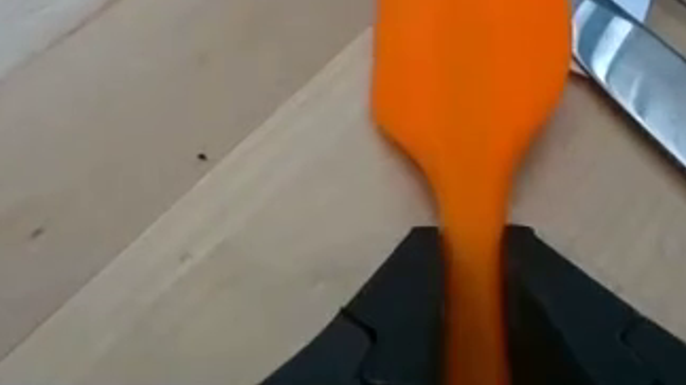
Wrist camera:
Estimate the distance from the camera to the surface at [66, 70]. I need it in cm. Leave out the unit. 12.6
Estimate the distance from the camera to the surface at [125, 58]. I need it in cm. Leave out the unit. 12.6
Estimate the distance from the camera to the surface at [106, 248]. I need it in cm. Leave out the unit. 10.9
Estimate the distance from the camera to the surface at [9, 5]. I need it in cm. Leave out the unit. 13.4
